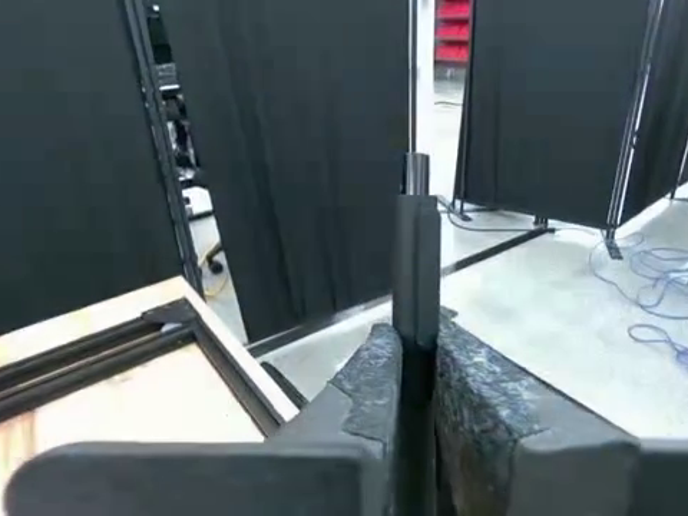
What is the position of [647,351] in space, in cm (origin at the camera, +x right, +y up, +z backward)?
(105.5, -32.6, -154.0)

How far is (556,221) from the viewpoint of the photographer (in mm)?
2543

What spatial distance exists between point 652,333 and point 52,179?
1.950m

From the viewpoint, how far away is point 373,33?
1.397 meters

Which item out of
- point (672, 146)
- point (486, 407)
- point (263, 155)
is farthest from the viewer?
point (672, 146)

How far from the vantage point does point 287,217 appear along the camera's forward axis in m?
1.526

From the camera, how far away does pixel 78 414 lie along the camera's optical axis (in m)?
0.493

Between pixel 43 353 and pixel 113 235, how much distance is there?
73.9cm

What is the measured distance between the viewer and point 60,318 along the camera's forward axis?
663 mm

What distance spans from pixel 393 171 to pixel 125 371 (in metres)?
1.262

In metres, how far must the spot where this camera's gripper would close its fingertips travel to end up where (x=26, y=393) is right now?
0.552

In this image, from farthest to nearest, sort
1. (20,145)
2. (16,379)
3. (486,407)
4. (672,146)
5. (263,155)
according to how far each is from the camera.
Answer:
(672,146), (263,155), (20,145), (16,379), (486,407)

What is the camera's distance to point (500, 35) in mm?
2296

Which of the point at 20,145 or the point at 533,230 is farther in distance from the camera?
the point at 533,230

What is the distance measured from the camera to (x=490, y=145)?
256.0cm

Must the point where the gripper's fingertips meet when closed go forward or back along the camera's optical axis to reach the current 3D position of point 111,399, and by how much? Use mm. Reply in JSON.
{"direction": "forward", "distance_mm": 402}

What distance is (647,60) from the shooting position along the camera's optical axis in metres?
1.945

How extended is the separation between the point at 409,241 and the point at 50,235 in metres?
1.287

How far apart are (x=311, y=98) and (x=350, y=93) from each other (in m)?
0.131

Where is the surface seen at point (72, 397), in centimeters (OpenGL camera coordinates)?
(-29.8, -15.4, -51.8)

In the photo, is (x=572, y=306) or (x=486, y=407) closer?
(x=486, y=407)

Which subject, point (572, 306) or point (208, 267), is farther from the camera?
point (208, 267)

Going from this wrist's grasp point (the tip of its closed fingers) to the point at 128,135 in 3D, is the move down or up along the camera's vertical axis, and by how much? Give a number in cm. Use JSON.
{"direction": "up", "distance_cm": 32.3}

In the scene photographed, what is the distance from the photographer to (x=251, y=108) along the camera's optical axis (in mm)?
1331

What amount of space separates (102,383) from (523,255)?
6.789 feet

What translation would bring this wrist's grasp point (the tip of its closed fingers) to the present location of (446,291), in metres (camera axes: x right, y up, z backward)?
(0.434, -0.128, -1.894)

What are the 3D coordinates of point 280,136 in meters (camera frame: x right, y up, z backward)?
(-0.190, 0.365, -1.402)
